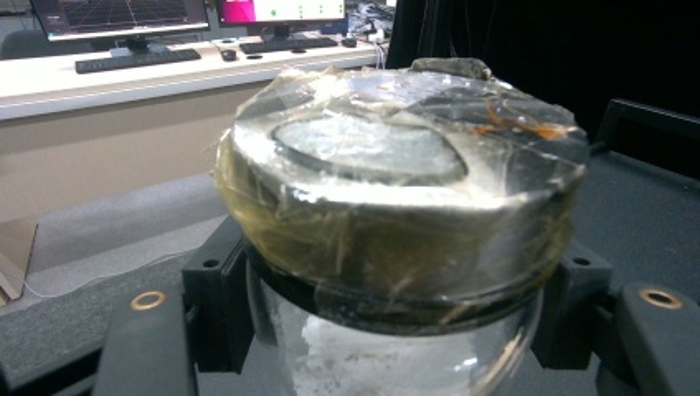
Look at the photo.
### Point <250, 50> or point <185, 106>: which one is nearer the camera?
point <185, 106>

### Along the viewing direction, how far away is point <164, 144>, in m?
1.31

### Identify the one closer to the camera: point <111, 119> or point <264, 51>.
point <111, 119>

